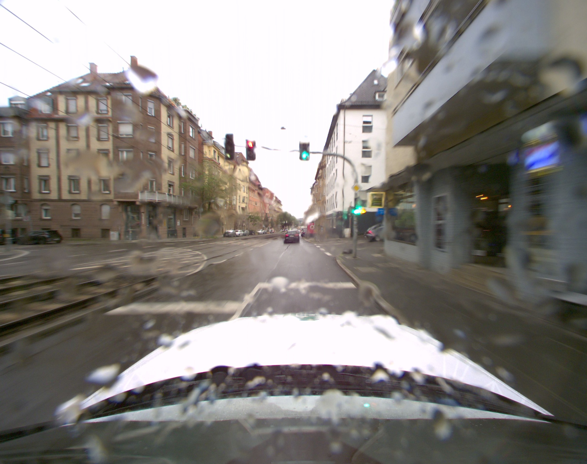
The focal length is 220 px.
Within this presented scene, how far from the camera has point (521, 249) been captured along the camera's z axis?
4.37 meters

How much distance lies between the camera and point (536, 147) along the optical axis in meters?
3.40

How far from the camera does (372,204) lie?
37.6 feet

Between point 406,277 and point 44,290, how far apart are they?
10.3 meters

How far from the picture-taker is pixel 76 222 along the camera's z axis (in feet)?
90.6

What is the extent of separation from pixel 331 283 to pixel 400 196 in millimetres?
7257

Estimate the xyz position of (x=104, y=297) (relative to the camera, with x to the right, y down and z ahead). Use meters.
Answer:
(-4.74, 1.61, 5.37)

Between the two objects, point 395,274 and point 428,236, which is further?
point 428,236

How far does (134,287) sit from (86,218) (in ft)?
102

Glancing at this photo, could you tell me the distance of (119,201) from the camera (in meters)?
27.0

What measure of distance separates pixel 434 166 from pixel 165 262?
1129 cm

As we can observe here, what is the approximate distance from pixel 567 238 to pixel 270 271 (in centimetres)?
710

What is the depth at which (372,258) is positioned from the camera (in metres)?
10.7

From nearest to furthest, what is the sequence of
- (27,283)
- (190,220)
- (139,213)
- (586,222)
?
(586,222)
(27,283)
(139,213)
(190,220)

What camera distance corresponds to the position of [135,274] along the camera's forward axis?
743 centimetres

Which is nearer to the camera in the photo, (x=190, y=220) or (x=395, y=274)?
(x=395, y=274)

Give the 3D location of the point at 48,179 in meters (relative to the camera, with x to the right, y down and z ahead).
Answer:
(-31.29, -6.35, 27.59)

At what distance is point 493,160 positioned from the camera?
6038mm

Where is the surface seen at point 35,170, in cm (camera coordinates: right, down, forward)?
(-3279, -744, 2747)

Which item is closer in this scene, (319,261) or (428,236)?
(428,236)

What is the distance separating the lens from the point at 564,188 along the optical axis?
334cm

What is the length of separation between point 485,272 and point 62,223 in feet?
134

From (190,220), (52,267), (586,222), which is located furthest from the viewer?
(190,220)
